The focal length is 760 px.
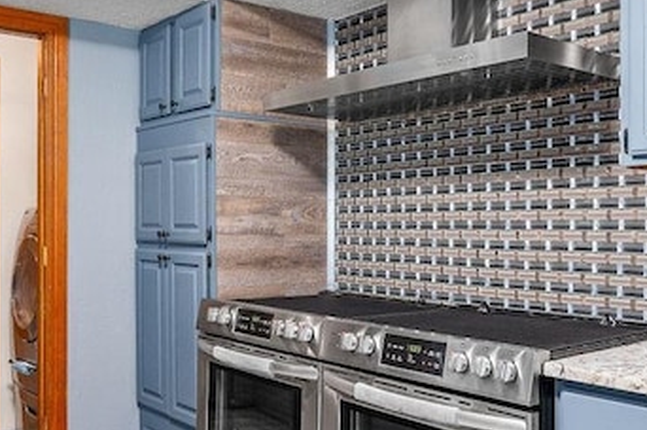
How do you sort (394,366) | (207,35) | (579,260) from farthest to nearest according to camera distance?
(207,35) > (579,260) > (394,366)

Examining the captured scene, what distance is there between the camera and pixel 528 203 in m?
2.63

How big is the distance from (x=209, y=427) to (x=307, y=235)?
3.09 ft

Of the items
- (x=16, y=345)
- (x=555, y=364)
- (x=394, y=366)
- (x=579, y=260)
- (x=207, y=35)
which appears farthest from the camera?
(x=16, y=345)

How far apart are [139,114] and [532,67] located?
78.6 inches

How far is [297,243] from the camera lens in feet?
10.9

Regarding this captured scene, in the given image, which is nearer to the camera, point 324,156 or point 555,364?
point 555,364

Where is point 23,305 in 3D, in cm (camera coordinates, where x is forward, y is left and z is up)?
(377, 150, -46)

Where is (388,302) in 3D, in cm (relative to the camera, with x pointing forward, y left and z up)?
(295, -25, -34)

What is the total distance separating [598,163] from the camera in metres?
2.43

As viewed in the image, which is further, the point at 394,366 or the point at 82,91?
the point at 82,91

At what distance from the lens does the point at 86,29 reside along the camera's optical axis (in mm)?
3390

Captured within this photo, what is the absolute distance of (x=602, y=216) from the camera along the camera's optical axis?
2413mm

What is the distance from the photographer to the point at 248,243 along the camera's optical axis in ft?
10.3

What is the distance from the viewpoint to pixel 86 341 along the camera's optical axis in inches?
132

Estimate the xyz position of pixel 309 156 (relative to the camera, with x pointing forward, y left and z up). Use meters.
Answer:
(3.38, 0.06, 0.26)

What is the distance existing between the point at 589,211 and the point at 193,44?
1734mm

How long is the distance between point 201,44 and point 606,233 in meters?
1.76

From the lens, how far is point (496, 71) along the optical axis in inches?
87.3

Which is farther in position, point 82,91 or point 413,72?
point 82,91

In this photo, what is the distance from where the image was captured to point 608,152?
2401 mm

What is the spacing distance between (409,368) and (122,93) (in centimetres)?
209

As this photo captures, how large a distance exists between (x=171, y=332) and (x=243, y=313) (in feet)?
2.22
